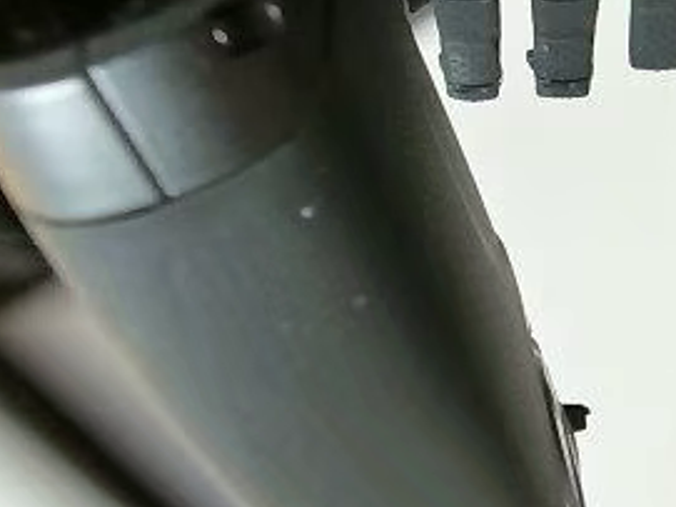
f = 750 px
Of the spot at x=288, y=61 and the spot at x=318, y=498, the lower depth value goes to the spot at x=288, y=61.
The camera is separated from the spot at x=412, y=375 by 7.0 cm.
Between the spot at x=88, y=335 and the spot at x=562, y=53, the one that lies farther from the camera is the spot at x=88, y=335.
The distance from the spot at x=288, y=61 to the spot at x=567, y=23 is 11.7 cm.
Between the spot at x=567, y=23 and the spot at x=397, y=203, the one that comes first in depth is the spot at x=397, y=203.
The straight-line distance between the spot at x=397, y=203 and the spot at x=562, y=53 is 11.9 cm.
